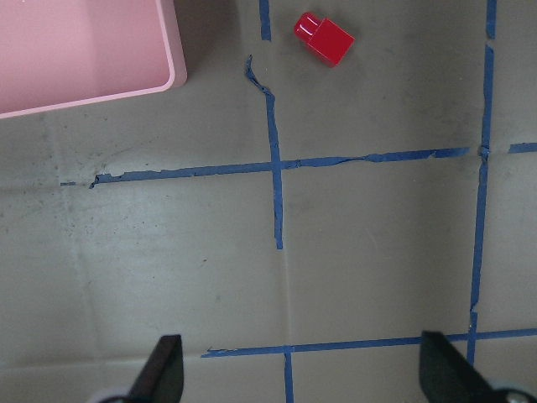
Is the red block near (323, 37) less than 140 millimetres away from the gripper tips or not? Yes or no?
No.

